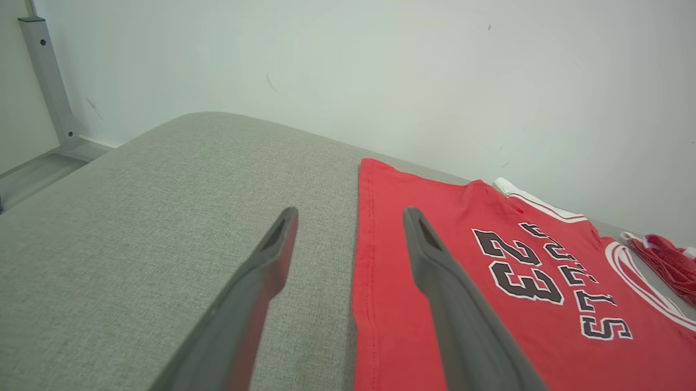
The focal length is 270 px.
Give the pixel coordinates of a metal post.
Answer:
(49,82)

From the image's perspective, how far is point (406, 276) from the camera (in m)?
0.224

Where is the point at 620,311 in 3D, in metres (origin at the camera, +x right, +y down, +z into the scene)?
(0.282, 0.127, 0.252)

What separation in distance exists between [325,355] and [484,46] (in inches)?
22.05

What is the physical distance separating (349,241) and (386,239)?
37mm

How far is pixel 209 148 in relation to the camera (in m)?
0.320

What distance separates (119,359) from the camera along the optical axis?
141 mm

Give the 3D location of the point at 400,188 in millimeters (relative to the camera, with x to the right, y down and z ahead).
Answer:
(70, 0, 338)

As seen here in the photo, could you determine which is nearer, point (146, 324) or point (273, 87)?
point (146, 324)

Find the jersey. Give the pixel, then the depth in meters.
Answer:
(544, 326), 0.217 meters

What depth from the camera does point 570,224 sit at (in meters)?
0.396

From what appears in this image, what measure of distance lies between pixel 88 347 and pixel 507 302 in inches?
11.91

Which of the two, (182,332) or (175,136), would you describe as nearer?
(182,332)

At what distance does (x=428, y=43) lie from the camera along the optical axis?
490 mm

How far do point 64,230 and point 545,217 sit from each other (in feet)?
1.782

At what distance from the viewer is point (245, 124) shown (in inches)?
15.83

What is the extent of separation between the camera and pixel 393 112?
562 millimetres

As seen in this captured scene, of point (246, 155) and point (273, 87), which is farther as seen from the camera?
point (273, 87)

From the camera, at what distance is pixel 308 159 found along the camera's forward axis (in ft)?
1.136
